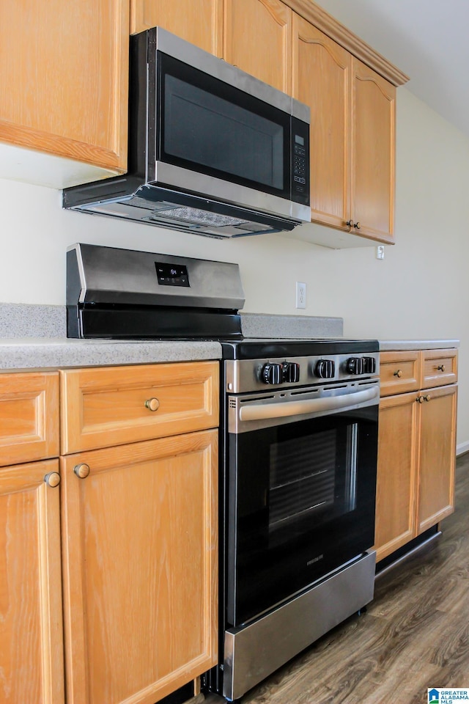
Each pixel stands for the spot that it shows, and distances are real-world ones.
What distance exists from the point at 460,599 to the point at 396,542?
11.7 inches

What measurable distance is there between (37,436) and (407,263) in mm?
3019

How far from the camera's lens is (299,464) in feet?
5.41

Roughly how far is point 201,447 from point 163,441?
13 cm

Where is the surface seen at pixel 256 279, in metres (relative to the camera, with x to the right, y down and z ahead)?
(0.09, -0.32, 2.41)

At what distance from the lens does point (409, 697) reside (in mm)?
1513

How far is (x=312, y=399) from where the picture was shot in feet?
5.43

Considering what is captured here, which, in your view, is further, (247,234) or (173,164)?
(247,234)

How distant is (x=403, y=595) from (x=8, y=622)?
1.57 m

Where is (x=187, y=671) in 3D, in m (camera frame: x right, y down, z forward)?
(-0.12, 0.80, 1.38)

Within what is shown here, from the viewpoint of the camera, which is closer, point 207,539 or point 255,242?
point 207,539

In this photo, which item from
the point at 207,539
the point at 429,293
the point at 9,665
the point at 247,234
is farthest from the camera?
the point at 429,293

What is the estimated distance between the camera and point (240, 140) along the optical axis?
1706mm

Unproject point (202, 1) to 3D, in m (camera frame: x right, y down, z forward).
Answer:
(-0.09, -1.04, 1.64)

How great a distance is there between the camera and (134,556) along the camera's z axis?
125 centimetres

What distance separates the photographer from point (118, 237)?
1839mm

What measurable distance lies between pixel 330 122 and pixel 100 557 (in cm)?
182

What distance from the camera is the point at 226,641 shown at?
145 cm

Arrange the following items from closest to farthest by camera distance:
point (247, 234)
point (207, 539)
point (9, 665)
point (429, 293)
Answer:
point (9, 665) → point (207, 539) → point (247, 234) → point (429, 293)

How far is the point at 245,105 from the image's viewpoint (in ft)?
5.63

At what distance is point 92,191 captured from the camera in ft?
5.17

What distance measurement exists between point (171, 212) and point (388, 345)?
966mm
